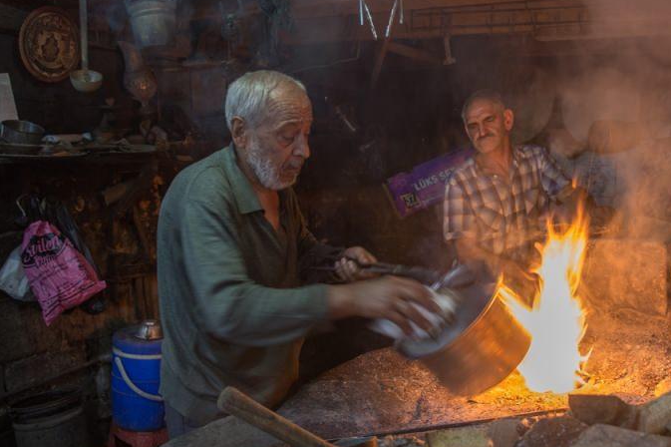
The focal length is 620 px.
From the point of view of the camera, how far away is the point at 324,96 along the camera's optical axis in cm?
779

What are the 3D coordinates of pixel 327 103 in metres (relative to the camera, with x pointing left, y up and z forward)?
(0.09, 1.50, 7.83)

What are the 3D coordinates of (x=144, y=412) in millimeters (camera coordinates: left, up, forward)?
(1710, -1697, 5773)

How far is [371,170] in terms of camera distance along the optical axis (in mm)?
7976

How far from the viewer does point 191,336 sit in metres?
3.00

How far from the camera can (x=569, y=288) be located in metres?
4.06

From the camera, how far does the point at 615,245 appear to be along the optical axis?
4582 millimetres

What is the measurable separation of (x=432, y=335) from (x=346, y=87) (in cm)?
584

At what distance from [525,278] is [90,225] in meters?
4.59

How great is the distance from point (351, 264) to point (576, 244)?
2069 millimetres

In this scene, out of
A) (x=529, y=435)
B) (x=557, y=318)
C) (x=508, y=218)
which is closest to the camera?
(x=529, y=435)

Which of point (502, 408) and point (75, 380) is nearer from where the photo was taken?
point (502, 408)

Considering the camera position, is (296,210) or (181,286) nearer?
(181,286)

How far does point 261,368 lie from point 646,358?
2.42 m

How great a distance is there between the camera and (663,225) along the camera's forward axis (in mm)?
4675

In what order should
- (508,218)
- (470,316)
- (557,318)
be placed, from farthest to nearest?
(508,218)
(557,318)
(470,316)

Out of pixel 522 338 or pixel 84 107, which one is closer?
pixel 522 338

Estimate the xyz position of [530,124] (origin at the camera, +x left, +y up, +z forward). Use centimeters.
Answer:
(-221, 112, 691)

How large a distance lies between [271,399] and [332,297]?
3.42ft

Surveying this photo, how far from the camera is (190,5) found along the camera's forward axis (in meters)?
5.86

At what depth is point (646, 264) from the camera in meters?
4.44

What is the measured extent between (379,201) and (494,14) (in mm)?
3232

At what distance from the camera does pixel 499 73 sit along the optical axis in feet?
23.4
